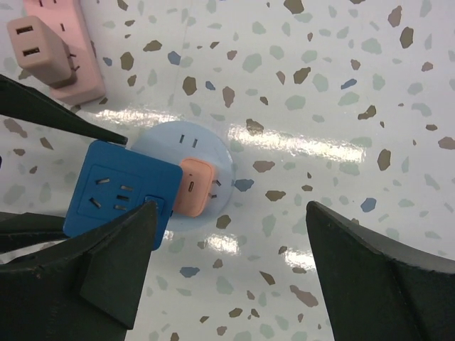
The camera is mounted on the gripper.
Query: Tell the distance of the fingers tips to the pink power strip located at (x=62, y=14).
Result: 26cm
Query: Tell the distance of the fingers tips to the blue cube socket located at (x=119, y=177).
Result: 7cm
